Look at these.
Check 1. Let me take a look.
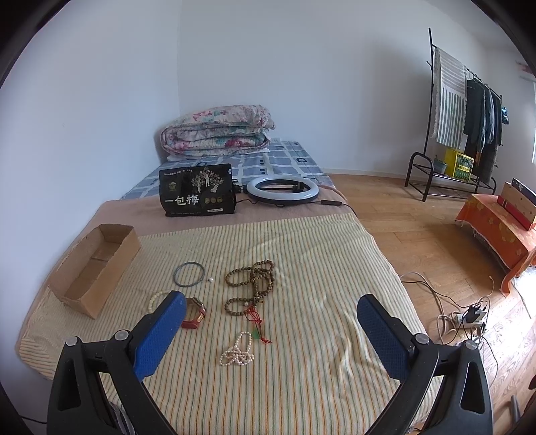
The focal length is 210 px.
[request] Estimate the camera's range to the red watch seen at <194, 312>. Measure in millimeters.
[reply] 333 mm.
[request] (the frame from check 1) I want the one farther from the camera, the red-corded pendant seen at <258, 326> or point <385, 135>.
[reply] Point <385, 135>.
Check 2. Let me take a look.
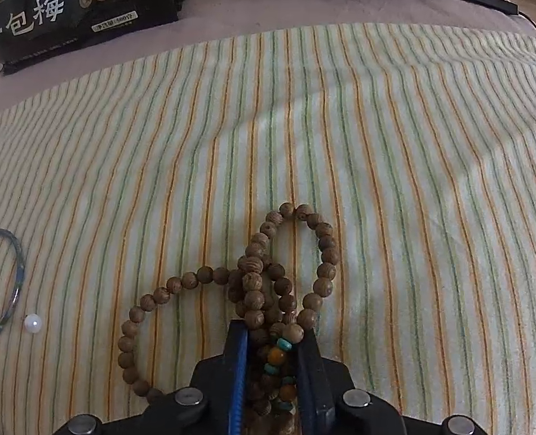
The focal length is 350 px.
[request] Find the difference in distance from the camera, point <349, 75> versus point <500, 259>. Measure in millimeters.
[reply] 64 mm.
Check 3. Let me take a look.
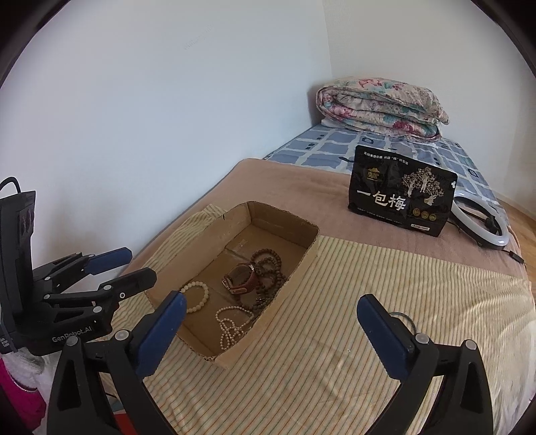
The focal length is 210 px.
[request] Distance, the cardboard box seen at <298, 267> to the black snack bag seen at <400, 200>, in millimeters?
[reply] 275 mm.
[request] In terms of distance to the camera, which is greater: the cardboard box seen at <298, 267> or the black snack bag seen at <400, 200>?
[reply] The black snack bag.
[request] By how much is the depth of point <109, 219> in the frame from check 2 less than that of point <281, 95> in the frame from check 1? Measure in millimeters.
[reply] 1288 mm.
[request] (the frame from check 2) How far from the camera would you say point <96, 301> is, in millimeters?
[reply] 135 mm.
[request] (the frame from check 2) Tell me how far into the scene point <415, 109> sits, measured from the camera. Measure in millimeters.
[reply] 170 mm.
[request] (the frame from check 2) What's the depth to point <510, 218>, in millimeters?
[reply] 133 mm.
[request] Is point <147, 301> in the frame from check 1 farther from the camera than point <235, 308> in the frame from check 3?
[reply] Yes.
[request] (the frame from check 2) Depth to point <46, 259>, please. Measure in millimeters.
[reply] 149 mm.
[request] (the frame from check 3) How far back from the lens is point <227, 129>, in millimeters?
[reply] 584 mm.
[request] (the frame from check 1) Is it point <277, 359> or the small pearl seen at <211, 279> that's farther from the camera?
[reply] The small pearl seen at <211, 279>.
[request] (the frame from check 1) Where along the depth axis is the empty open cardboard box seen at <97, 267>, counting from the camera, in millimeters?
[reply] 397 mm.
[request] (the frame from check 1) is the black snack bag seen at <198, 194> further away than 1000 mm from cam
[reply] No.
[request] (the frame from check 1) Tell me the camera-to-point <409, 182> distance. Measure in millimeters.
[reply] 1723 mm.
